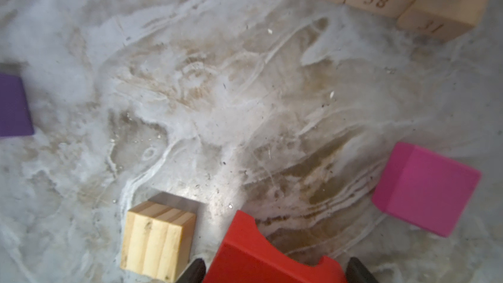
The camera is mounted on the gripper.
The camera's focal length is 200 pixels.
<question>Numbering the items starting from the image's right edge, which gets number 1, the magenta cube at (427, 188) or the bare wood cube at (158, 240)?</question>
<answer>The magenta cube.</answer>
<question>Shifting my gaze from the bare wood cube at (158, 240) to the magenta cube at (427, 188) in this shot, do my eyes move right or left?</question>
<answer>Right.</answer>
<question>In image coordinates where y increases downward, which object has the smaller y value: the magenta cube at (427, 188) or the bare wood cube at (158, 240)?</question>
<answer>The magenta cube.</answer>
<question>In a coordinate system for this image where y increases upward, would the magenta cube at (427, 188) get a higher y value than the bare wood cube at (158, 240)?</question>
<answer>Yes.</answer>
